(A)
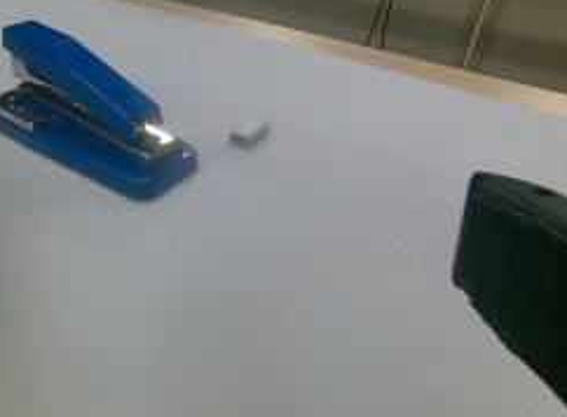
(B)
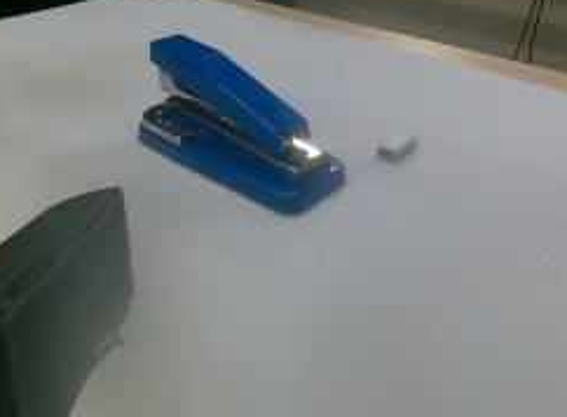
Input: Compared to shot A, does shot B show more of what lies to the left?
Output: yes
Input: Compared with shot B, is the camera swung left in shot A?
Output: no
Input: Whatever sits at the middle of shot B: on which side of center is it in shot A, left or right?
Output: left
